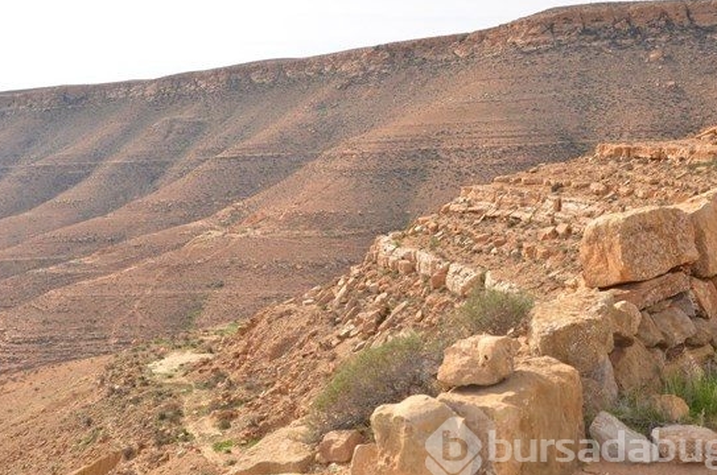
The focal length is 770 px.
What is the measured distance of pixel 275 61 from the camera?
7531 centimetres

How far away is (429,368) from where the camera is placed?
8223 mm

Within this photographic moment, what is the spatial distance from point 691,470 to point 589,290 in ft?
8.77

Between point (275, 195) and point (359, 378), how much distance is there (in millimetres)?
42955

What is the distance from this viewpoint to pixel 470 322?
919 cm

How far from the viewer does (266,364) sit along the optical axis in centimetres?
1712

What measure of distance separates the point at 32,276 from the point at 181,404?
99.3ft

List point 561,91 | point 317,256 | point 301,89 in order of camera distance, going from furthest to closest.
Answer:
point 301,89
point 561,91
point 317,256

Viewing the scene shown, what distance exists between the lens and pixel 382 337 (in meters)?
13.6

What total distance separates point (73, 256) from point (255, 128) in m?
24.0

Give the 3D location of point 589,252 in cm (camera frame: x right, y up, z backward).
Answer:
(260, -17, -861)

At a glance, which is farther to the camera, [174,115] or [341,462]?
[174,115]

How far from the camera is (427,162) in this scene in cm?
4610

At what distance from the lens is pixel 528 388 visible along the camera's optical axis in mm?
6133

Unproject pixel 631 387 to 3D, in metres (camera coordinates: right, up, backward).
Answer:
(2.69, -1.47, -7.54)

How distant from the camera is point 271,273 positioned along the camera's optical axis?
115 ft

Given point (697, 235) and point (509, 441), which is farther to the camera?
point (697, 235)

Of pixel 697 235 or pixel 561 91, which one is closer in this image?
pixel 697 235

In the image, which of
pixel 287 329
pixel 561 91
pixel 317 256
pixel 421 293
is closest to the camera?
pixel 421 293

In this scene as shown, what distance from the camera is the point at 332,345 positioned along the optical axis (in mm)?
15239

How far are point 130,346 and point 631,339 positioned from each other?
23952 millimetres

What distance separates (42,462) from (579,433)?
1315 centimetres

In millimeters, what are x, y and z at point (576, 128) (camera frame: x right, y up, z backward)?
(12785, 6392, -44868)
